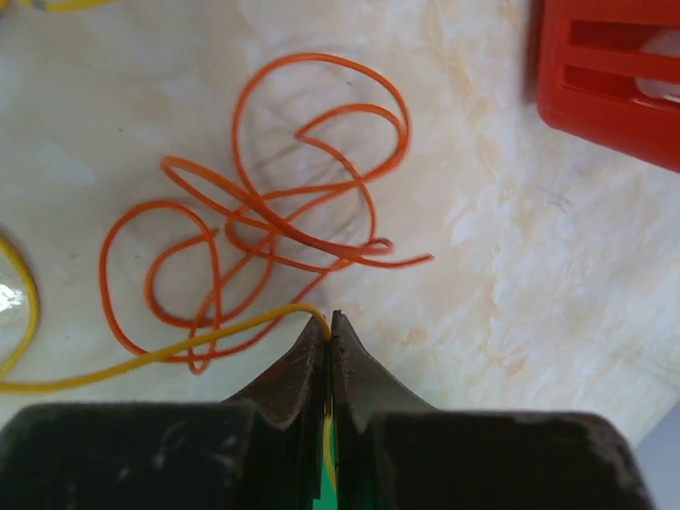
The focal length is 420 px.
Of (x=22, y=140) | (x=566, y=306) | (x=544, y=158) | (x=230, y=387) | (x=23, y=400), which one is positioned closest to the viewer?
(x=22, y=140)

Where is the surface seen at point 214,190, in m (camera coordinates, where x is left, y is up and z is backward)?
(0.036, 0.019, -0.118)

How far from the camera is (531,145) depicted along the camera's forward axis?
0.184 meters

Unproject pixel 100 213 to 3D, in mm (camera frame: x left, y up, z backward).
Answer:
(61, 12, -105)

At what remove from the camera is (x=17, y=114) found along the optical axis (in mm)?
88

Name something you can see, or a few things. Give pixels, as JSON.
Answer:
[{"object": "yellow strand", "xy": [129, 367]}]

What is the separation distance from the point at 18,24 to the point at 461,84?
0.418ft

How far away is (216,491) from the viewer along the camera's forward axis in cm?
2.9

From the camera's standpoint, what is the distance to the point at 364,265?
0.530 feet

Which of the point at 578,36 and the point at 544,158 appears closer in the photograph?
the point at 578,36

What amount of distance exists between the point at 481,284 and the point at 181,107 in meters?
0.161

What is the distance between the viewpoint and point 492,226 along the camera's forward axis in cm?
19.4

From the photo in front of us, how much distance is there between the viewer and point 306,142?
0.415 feet

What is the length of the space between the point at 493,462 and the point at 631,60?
0.452 feet

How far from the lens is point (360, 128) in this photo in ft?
0.440

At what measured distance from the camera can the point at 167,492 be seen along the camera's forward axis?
1.14 inches

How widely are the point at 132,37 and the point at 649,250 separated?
0.360 metres

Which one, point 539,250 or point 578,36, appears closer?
point 578,36
